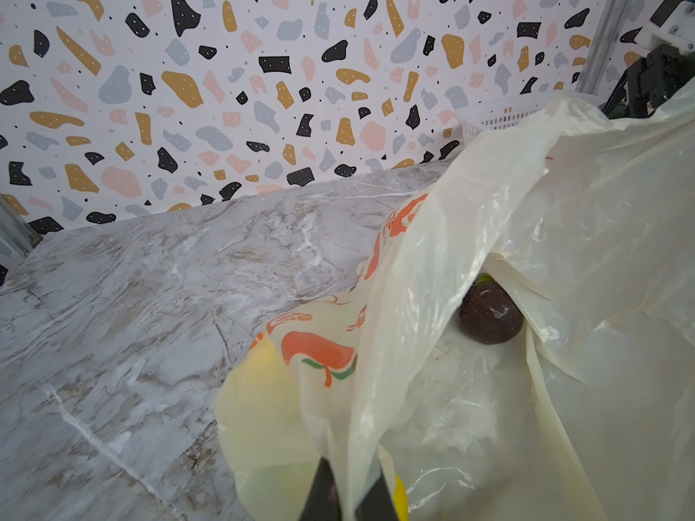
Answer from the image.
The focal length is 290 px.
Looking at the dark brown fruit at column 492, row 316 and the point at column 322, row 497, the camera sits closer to the point at column 322, row 497.
